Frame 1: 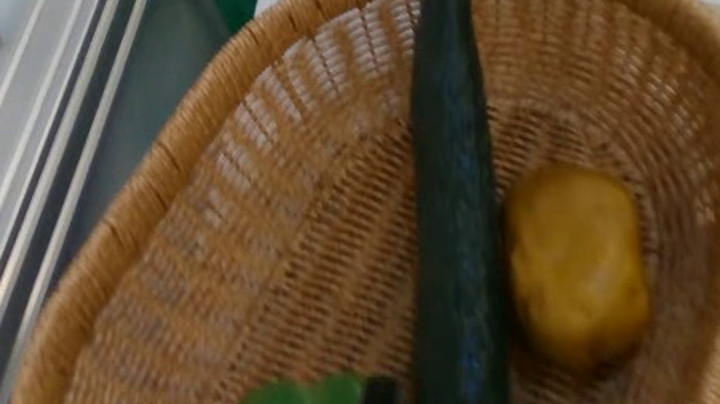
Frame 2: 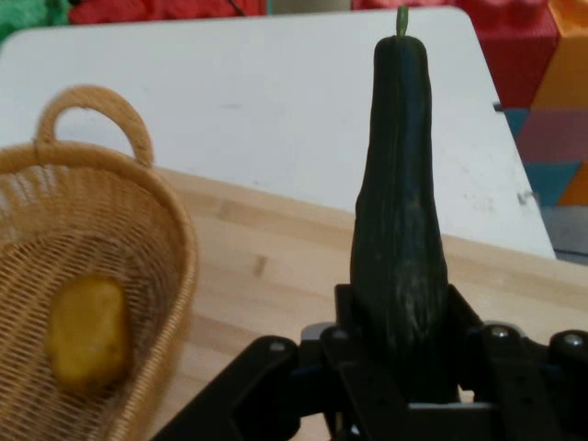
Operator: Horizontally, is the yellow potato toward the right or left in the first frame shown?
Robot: Right
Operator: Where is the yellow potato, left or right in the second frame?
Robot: Left
